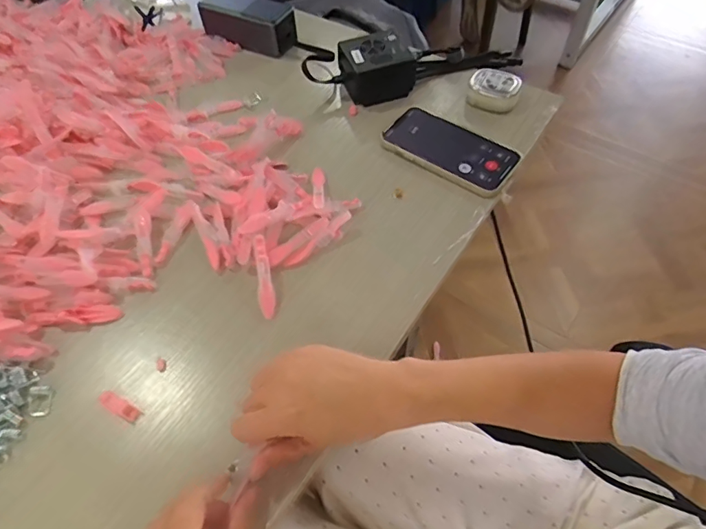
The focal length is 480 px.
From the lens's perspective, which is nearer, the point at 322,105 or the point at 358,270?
the point at 358,270

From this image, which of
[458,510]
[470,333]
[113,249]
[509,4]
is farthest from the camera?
[509,4]

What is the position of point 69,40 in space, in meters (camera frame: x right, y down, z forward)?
(-0.380, -0.300, 0.640)

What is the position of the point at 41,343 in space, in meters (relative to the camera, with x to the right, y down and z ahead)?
(-0.264, 0.067, 0.406)

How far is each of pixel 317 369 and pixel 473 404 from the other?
116 millimetres

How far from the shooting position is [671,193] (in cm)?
151.8

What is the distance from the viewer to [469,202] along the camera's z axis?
493 mm

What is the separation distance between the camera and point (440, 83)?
0.58 metres

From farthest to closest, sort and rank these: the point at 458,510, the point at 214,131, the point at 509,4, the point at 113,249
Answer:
the point at 509,4
the point at 214,131
the point at 113,249
the point at 458,510

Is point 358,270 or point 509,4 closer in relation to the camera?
point 358,270

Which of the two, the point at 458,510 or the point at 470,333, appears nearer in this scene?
the point at 458,510

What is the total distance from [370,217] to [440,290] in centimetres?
82.5

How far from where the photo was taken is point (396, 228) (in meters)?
0.48

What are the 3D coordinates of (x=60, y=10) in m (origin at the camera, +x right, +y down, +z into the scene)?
(-0.421, -0.366, 0.691)

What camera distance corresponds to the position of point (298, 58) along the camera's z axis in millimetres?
638

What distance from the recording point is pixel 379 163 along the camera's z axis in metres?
0.53

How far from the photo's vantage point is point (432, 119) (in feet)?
1.79

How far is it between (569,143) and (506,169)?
1280 millimetres

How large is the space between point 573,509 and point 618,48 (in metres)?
2.16

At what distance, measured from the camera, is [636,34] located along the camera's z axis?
215.8 centimetres

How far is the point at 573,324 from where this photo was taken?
1.32 meters

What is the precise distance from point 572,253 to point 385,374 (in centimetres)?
120.7

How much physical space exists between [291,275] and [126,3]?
0.56 m
